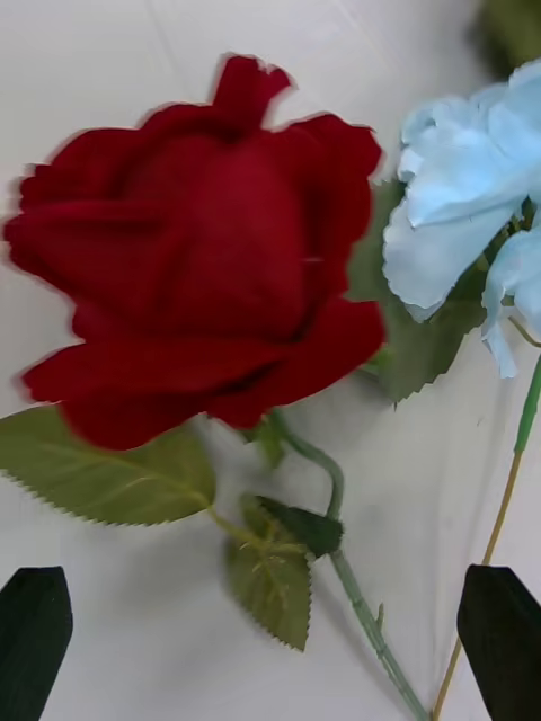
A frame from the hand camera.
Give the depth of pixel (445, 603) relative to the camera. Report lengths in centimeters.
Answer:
About 22.7 centimeters.
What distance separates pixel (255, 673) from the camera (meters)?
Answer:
About 0.179 meters.
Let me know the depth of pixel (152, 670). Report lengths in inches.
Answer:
About 6.3 inches.
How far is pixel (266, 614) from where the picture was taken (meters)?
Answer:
About 0.173 meters.
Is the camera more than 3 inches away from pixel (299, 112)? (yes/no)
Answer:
Yes.
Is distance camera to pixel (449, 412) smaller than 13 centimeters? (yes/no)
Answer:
No.
